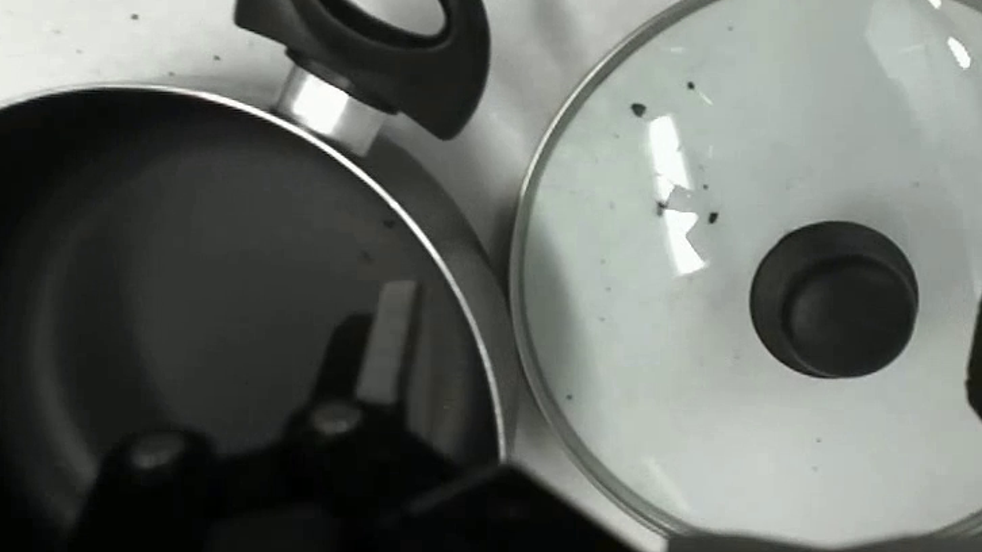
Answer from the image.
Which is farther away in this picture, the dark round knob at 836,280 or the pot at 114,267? pot
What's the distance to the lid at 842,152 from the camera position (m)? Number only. 0.395
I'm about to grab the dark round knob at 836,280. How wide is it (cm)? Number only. 5.9
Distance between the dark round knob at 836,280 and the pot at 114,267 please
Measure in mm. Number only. 303
